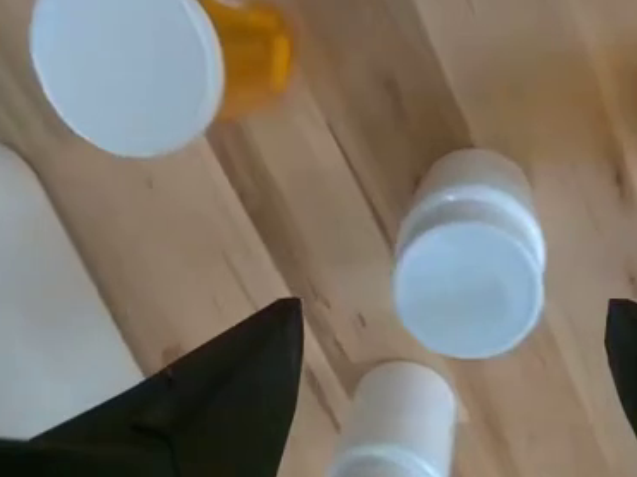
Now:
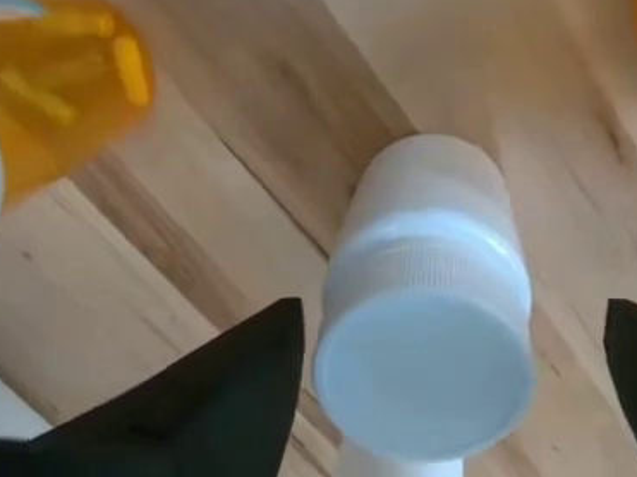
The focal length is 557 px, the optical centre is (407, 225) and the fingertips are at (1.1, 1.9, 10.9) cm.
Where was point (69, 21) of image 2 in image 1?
[255, 16]
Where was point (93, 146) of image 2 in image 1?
[237, 108]
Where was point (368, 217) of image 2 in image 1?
[432, 190]
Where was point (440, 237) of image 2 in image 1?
[488, 203]
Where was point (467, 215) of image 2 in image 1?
[509, 195]
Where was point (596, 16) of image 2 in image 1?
[622, 90]
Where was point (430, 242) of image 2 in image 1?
[484, 205]
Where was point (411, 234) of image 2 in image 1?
[467, 198]
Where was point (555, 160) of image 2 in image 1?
[573, 188]
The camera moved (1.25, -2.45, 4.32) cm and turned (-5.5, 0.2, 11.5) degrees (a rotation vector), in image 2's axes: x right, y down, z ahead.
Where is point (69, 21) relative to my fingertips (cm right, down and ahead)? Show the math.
Same point in image 1: (255, 16)
Lens distortion: small
Corrected for the turn = (255, 16) rotated by (5.5, -0.2, -11.5) degrees = (201, -11)
Parallax in x = 201 - 69 = 132 px
Pixels from centre = 201 - 407 = -206 px
Depth = (focal length * move right - pixels from centre * move ahead) / parallax = (557 * 1.25 - (-206) * 4.32) / 132 = (696.25 - (-889.92)) / 132 = 1586.17 / 132 = 12.0 cm
Right of the camera ≈ -7.4 cm
Down from the camera ≈ -4.5 cm
Offset = (right, down, depth) - fingertips = (-7.4, -4.5, 12.0) - (1.1, 1.9, 10.9) = (-8.5, -6.4, 1.1) cm
Between the fingers? no
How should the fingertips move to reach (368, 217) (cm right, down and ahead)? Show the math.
Same point in image 1: (432, 190)
Lens distortion: small
Corrected for the turn = (432, 190) rotated by (5.5, -0.2, -11.5) degrees = (417, 132)
Parallax in y = 132 - 217 = -85 px
Pixels from centre = 132 - 225 = -93 px
Depth = (focal length * move down - pixels from centre * move ahead) / parallax = (557 * (-2.45) - (-93) * 4.32) / (-85) = (-1364.65 - (-401.76)) / (-85) = -962.89 / (-85) = 11.3 cm
Right of the camera = (x - centre x) * depth / focal length = (368 - 407) * 11.3 / 557 = -0.8 cm
Down from the camera = (y - centre y) * depth / focal length = (217 - 225) * 11.3 / 557 = -0.2 cm
Offset = (right, down, depth) - fingertips = (-0.8, -0.2, 11.3) - (1.1, 1.9, 10.9) = (-1.9, -2.1, 0.4) cm
Between the fingers? maybe
